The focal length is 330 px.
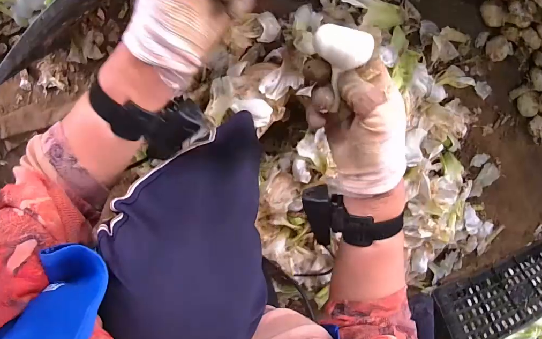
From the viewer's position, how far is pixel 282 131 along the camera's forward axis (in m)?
0.589

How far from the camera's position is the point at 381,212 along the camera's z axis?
0.320m

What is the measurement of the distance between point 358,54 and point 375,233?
18.0 cm

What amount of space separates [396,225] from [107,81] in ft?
1.030

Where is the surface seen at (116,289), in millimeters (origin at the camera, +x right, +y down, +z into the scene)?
(-97, 79, 183)

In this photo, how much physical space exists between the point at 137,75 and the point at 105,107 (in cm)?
4.3

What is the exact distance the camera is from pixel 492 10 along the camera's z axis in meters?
0.407

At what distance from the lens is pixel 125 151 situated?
299 millimetres

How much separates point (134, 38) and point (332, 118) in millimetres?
207

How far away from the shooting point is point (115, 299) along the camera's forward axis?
0.592 feet

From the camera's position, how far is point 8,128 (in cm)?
59.7

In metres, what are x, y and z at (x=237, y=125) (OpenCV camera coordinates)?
(-0.047, -0.061, 0.448)

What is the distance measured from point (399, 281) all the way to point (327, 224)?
11.0cm

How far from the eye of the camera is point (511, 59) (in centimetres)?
48.0

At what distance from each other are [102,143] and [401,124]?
280mm

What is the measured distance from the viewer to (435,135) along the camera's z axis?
54.0 centimetres

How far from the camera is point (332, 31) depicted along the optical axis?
10.54 inches

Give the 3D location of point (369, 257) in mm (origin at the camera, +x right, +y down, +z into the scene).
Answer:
(104, 96, 334)
